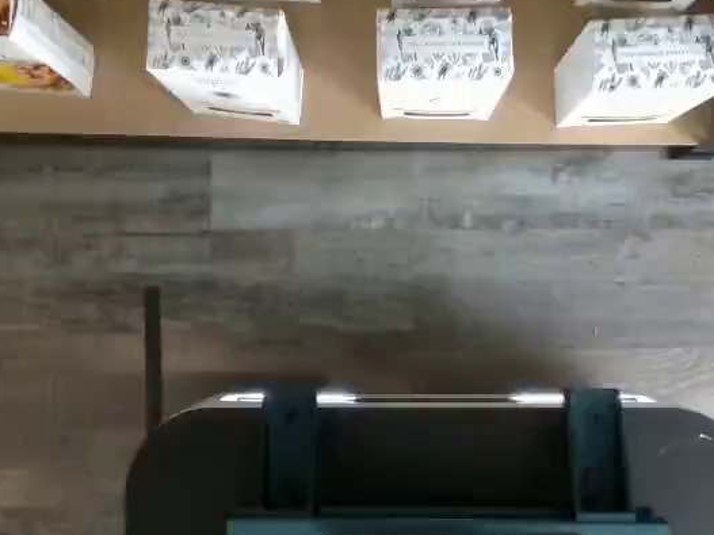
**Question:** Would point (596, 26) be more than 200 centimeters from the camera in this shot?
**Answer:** no

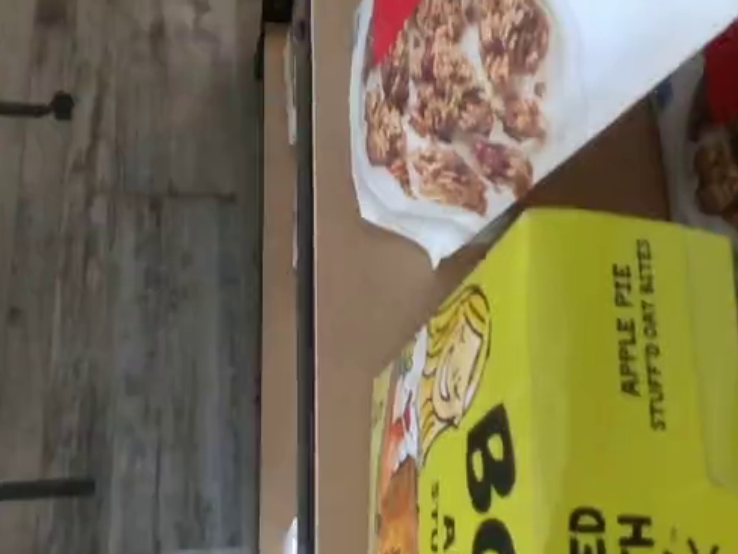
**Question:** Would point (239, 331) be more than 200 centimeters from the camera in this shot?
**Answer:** no

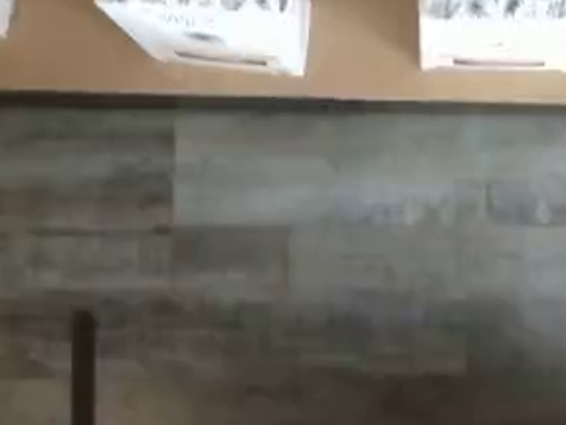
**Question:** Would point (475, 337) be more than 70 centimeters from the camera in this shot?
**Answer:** yes

